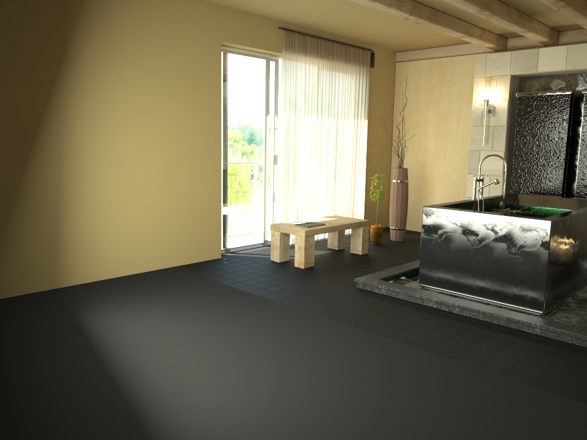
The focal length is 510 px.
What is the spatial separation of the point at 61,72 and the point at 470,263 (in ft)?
12.2

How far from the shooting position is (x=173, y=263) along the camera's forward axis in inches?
204

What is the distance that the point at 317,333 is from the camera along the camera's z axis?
345cm

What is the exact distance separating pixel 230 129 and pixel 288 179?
0.95 m

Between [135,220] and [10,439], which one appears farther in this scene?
[135,220]

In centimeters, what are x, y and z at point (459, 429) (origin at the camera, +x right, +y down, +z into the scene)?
(76, 99, 232)

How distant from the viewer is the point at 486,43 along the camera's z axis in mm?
6127

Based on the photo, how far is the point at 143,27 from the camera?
4671mm

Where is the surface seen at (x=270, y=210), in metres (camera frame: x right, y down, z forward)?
(-0.28, -0.02, 6.37)

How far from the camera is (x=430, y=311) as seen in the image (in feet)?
13.0

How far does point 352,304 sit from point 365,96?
3.89 metres

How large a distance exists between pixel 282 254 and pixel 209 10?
264cm

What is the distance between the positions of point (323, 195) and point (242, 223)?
1.27m

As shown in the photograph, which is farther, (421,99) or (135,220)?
(421,99)

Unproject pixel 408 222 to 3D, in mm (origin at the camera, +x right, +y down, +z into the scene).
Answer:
(1743, 148, 7710)

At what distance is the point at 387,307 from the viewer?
404 cm

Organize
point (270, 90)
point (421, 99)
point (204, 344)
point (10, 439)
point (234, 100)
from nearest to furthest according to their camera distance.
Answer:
1. point (10, 439)
2. point (204, 344)
3. point (234, 100)
4. point (270, 90)
5. point (421, 99)

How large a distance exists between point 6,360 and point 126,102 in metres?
2.52

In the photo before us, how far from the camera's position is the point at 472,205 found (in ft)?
16.4

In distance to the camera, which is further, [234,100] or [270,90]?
[270,90]

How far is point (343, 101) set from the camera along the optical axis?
22.2ft

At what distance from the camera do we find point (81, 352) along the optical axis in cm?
307

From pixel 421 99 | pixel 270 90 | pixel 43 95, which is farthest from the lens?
pixel 421 99
